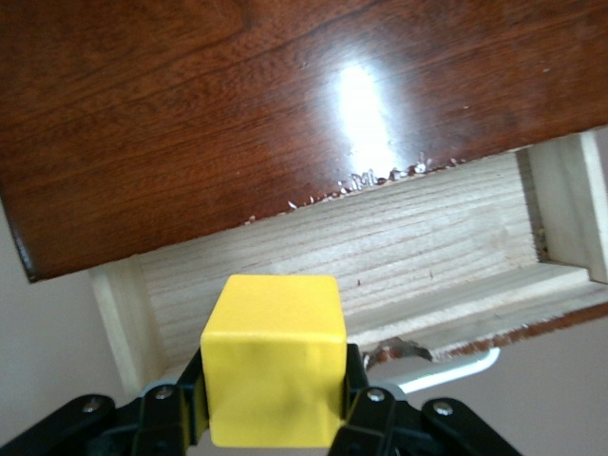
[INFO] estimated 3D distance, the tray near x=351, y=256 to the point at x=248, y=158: 5 in
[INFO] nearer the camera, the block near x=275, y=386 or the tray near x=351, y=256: The block
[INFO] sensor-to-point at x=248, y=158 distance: 7 in
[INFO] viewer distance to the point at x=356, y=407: 4 in
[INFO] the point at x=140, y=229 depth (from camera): 7 in
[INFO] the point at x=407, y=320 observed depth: 10 in
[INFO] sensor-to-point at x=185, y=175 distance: 7 in
